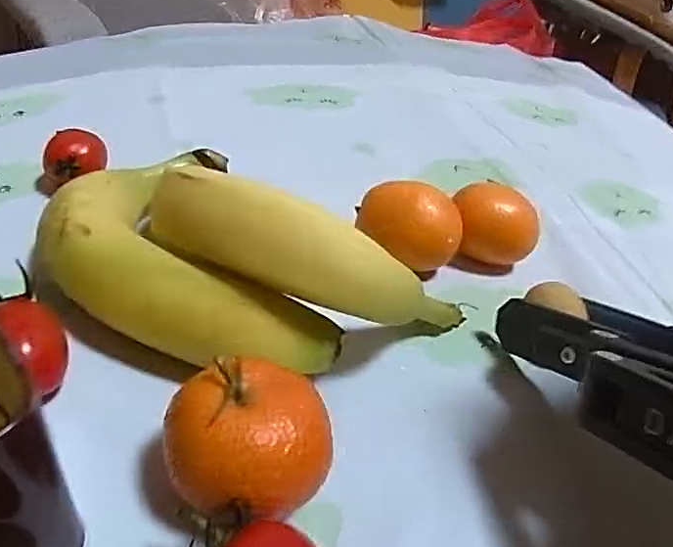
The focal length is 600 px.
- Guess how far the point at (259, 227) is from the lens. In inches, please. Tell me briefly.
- Its depth is about 6.3 inches.
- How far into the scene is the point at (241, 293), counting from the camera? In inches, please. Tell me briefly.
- Maybe 6.4 inches.
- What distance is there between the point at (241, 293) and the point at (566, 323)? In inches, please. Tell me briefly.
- Straight line: 3.8 inches.
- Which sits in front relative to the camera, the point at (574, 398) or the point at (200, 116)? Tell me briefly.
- That would be the point at (574, 398).
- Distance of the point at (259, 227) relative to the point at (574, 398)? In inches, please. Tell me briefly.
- I'd say 4.8 inches.
